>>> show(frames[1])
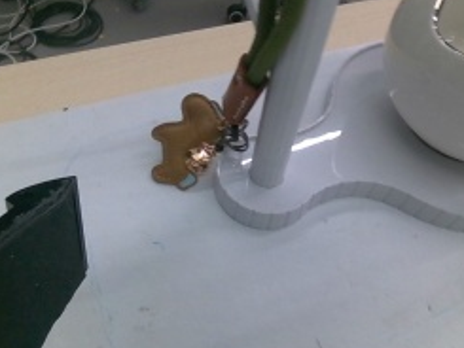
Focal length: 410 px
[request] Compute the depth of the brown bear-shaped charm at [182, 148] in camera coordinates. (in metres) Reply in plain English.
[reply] Around 0.243 m.
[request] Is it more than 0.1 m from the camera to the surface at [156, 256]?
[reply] Yes
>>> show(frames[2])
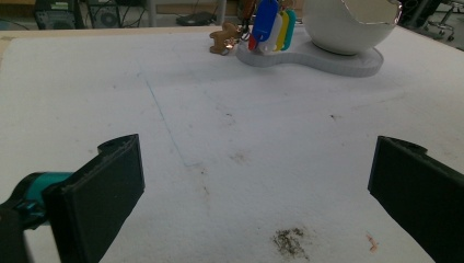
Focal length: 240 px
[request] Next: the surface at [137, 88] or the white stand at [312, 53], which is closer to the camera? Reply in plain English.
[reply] I'd say the surface at [137, 88].
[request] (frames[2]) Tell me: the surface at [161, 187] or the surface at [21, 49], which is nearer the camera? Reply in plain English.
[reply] That's the surface at [161, 187].
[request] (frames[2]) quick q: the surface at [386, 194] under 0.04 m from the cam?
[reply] No
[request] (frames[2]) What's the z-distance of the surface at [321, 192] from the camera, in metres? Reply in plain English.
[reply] Depth: 0.180 m.
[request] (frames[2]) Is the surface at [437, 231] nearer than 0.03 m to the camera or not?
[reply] No
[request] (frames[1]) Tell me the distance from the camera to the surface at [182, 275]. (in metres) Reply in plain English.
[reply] 0.214 m, roughly.
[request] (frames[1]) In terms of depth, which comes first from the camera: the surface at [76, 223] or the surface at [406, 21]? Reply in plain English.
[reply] Going with the surface at [76, 223].
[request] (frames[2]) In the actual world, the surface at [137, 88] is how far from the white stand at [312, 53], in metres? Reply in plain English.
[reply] Around 0.249 m.
